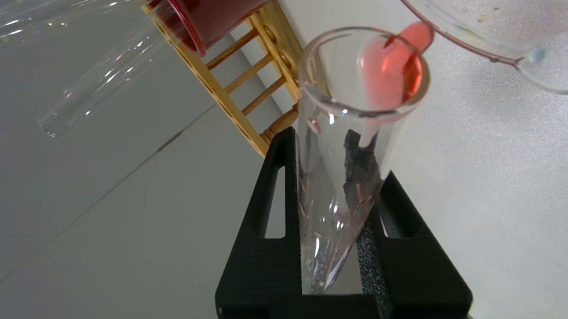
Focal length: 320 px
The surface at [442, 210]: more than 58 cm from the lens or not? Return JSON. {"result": false}
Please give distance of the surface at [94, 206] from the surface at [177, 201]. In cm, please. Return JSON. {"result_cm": 12.1}
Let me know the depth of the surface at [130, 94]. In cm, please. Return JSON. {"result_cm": 45.5}
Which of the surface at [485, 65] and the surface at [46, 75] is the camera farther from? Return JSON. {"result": "surface at [46, 75]"}
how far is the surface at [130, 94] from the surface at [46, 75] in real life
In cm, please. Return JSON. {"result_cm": 9.6}
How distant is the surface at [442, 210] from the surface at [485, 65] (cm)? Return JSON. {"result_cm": 18.7}
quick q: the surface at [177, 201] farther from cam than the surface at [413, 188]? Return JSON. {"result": true}
